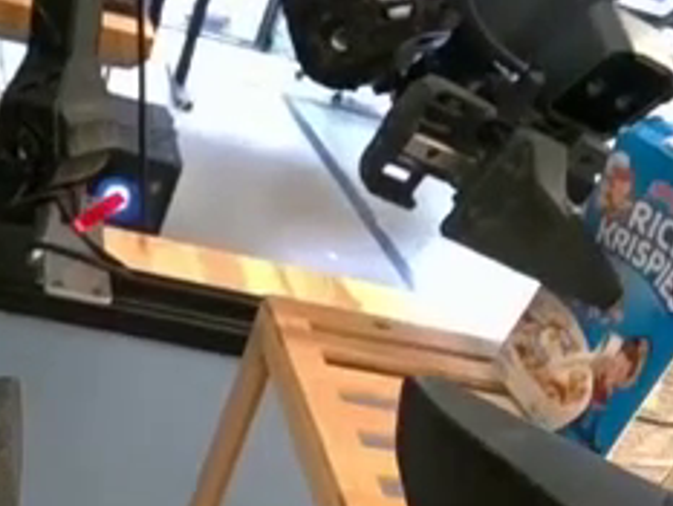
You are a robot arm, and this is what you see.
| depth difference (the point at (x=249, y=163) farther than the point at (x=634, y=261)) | 329cm |
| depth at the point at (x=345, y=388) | 38cm |
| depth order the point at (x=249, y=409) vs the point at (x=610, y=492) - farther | the point at (x=249, y=409) |
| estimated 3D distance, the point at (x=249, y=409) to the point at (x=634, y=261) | 17cm |
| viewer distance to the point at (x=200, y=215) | 301cm |
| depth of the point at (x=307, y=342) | 40cm |
